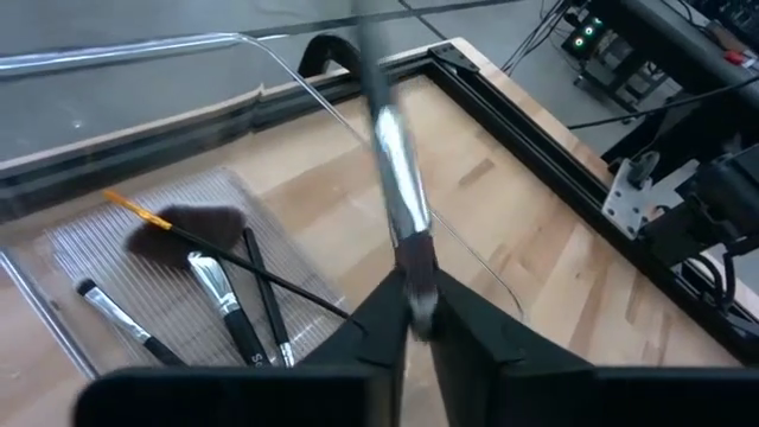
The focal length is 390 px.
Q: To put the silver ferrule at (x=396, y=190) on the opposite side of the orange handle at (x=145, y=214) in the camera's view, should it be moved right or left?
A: left
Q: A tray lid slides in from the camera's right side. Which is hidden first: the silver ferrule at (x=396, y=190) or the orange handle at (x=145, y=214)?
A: the silver ferrule
